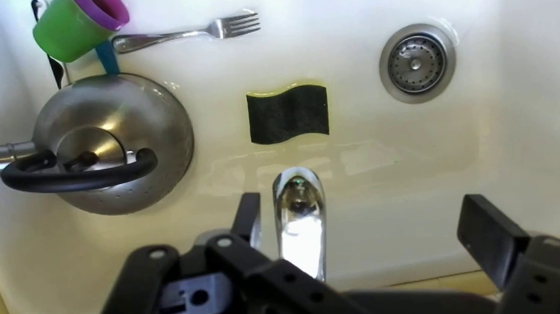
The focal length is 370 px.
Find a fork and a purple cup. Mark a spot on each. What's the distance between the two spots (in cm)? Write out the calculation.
Fork: pixel (233, 26), depth ≈ 51.7 cm
Purple cup: pixel (109, 8), depth ≈ 49.6 cm
Gap across the image ≈ 16.3 cm
Depth gap = 51.7 − 49.6 = 2.1 cm
Distance = √(gap across the image² + depth gap²) = √(16.3² + 2.1²) = 16.4 cm
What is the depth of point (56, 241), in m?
0.524
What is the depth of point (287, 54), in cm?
53.2
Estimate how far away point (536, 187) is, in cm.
48.8
